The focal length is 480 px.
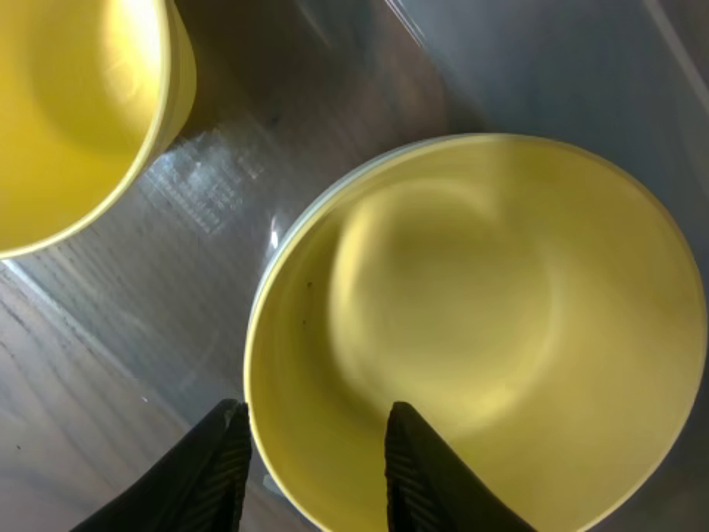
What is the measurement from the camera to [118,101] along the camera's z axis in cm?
14.8

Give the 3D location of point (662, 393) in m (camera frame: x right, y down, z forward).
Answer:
(0.086, 0.036, 0.143)

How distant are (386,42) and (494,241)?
0.251 ft

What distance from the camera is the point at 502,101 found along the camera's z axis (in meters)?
0.173

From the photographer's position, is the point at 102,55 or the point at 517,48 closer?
the point at 102,55

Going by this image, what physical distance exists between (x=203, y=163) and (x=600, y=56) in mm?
145

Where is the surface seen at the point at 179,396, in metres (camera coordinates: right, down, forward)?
(-0.067, 0.050, 0.179)

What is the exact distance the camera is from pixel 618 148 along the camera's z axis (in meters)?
0.185

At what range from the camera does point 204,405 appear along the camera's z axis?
181 millimetres

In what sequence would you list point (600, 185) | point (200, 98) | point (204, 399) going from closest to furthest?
point (600, 185) < point (200, 98) < point (204, 399)

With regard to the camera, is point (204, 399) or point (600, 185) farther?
point (204, 399)

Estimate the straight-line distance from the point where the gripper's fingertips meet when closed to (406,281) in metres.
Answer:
0.085

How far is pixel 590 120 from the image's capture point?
0.180 metres

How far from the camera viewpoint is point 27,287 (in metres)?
0.160

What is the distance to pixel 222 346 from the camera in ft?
0.579

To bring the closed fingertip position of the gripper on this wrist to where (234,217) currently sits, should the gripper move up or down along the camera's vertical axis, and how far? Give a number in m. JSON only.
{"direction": "up", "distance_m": 0.051}

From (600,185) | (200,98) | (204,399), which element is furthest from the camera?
(204,399)

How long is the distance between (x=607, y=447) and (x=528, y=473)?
0.025 m

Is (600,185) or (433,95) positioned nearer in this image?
(600,185)

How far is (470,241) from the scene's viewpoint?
0.168 meters

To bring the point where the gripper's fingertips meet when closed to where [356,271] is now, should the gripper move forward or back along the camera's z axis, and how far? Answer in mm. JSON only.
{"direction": "forward", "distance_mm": 70}

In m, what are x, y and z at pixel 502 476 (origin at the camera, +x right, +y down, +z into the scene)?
(0.047, 0.067, 0.157)

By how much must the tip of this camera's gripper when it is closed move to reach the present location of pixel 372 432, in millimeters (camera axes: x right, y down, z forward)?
(15, 23, 73)

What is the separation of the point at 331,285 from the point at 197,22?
0.096 meters

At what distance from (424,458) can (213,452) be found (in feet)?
0.111

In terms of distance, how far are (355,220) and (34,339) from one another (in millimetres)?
124

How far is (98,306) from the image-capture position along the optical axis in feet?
0.543
